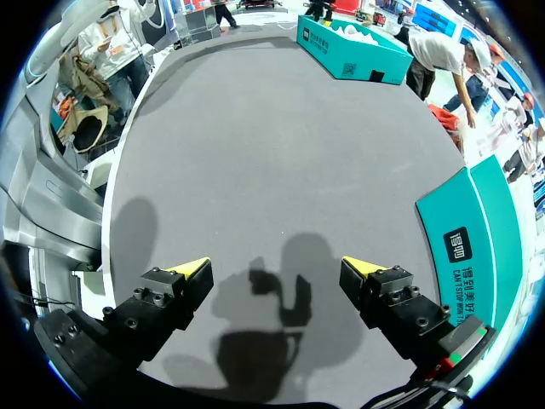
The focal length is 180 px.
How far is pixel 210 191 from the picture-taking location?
28.6cm

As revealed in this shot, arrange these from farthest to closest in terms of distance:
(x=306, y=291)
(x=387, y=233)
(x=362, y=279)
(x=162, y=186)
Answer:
(x=162, y=186), (x=387, y=233), (x=306, y=291), (x=362, y=279)

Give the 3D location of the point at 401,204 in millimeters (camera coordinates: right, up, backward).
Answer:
(230, -16, -274)

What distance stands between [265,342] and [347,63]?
2.122 feet

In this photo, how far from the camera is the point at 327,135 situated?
33.3 cm

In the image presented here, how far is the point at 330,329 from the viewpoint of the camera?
7.83 inches

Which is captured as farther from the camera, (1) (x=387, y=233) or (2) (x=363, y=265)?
(1) (x=387, y=233)

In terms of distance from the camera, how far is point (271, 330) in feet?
0.660

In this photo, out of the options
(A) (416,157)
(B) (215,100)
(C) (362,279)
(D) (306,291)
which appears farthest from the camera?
(B) (215,100)

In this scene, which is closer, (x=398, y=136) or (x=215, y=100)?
(x=398, y=136)

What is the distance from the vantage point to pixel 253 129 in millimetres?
338

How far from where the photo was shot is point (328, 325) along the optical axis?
202mm

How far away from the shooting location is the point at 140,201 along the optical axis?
0.279 metres

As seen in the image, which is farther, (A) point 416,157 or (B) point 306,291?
(A) point 416,157

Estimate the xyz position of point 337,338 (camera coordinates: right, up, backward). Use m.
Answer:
(0.090, -0.209, -0.191)

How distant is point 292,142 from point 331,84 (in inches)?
10.16

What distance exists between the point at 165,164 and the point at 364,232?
38.3 centimetres

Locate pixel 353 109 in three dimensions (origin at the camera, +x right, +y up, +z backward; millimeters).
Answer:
(187, 209, -372)

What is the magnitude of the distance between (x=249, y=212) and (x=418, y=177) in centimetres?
35.2

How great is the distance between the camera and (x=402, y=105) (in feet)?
1.316

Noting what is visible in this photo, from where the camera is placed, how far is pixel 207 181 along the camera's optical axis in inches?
11.53

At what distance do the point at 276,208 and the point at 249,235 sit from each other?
57mm

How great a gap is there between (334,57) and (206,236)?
0.552 m
